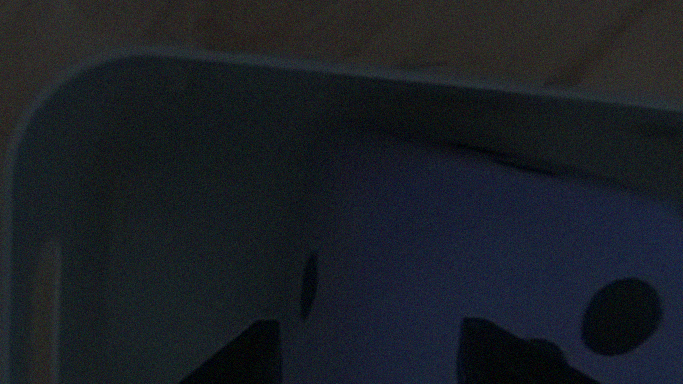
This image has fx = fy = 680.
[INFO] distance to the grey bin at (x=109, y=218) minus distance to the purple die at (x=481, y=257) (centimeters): 6.8
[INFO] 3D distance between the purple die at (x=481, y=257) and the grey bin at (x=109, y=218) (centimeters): 11.5
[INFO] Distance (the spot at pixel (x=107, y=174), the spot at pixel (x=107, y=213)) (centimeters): 1.2
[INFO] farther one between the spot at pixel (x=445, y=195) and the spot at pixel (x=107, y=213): spot at pixel (x=107, y=213)
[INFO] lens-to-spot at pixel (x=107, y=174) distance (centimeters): 18.9
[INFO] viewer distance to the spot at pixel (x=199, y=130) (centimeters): 19.4
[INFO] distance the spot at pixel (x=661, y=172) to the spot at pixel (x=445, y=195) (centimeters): 11.9
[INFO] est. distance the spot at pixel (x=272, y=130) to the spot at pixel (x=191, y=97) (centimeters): 2.5
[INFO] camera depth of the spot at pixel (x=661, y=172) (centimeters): 21.5
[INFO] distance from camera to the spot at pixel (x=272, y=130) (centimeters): 19.6
